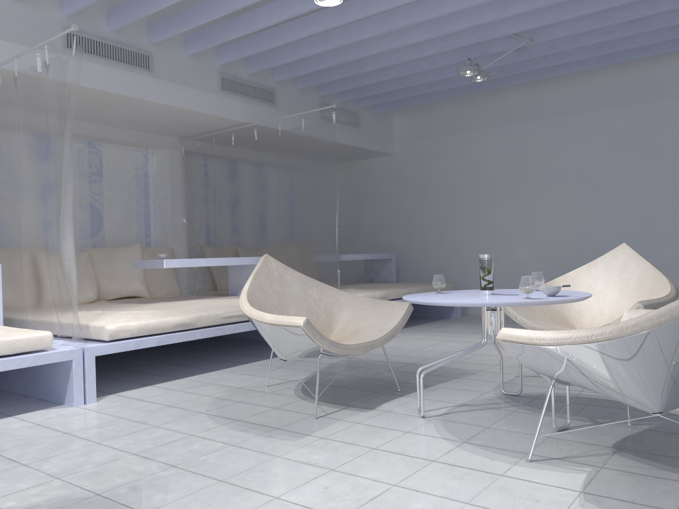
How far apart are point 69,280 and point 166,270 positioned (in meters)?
2.63

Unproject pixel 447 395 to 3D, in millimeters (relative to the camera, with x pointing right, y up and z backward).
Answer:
(554, -724, -3006)

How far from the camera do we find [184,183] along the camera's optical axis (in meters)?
6.02

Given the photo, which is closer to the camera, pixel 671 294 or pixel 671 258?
pixel 671 294

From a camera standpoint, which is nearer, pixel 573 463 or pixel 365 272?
pixel 573 463

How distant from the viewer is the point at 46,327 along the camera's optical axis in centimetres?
333

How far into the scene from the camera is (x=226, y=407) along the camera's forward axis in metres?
2.92

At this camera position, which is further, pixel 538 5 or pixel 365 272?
pixel 365 272

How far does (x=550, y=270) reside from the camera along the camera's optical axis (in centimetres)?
632

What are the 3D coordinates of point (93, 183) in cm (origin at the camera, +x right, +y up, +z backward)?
(-231, 67, -550)

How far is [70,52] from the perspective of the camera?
162 inches

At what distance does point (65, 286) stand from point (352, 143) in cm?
420

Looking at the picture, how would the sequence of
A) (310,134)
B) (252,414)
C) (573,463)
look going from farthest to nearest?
1. (310,134)
2. (252,414)
3. (573,463)

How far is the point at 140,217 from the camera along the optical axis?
5.90m

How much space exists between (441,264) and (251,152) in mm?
2860

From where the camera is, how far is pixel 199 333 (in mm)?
3662

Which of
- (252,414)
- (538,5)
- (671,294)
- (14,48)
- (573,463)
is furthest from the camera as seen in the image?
(538,5)

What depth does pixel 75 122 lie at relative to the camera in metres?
5.17

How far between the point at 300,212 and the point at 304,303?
6.17 feet

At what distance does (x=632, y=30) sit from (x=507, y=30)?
1043 millimetres

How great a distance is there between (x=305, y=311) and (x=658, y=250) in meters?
4.08

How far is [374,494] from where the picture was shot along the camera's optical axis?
180 cm

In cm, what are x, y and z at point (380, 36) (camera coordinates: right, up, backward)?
(35, 184, -498)
